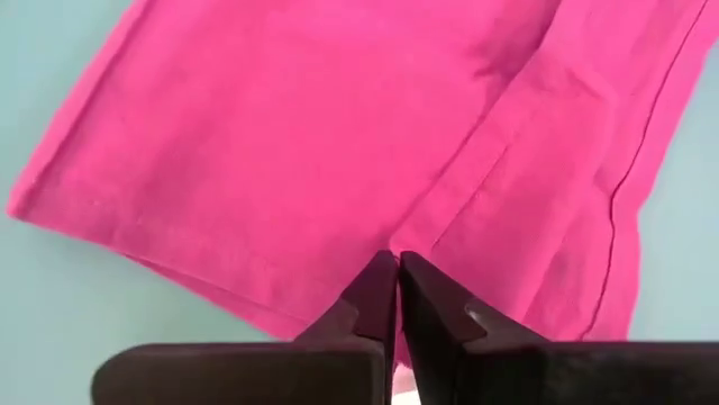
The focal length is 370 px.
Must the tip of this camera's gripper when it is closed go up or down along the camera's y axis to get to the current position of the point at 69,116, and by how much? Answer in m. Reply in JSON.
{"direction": "up", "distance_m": 0.052}

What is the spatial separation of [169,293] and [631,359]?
0.494 ft

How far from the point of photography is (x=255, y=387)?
37 mm

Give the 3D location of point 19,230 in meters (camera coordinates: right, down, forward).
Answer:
(-0.131, 0.009, 0.138)

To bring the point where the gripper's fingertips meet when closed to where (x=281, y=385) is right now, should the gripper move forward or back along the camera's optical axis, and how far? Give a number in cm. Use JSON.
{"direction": "back", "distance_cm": 7.3}

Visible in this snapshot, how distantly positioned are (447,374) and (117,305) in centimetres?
13.5

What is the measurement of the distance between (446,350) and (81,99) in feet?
0.50

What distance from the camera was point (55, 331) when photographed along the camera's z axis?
136mm

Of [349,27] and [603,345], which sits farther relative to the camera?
[349,27]

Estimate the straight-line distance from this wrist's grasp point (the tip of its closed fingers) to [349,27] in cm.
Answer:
10.9

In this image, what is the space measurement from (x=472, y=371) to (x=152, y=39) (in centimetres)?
16.1

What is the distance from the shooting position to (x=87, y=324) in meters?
0.14

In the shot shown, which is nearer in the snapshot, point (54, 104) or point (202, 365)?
point (202, 365)

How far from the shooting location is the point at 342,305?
0.07 m

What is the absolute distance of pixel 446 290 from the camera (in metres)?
0.08

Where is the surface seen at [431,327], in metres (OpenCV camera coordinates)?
(0.014, 0.024, 0.071)

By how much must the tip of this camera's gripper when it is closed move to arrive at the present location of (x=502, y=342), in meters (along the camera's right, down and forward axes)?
(0.012, 0.002, -0.053)

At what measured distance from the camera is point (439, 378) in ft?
0.22

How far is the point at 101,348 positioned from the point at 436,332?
13.7cm

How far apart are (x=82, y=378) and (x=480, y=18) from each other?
22.3 centimetres

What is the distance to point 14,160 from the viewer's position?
5.50 inches

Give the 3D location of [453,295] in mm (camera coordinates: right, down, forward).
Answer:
(19, 19, 76)

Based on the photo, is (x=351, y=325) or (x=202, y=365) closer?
(x=202, y=365)

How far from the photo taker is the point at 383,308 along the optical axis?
0.229 ft

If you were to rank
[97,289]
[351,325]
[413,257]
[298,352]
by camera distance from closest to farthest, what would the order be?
[298,352]
[351,325]
[413,257]
[97,289]

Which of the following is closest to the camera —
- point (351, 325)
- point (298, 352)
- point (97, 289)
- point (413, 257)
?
point (298, 352)

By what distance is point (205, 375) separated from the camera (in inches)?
1.42
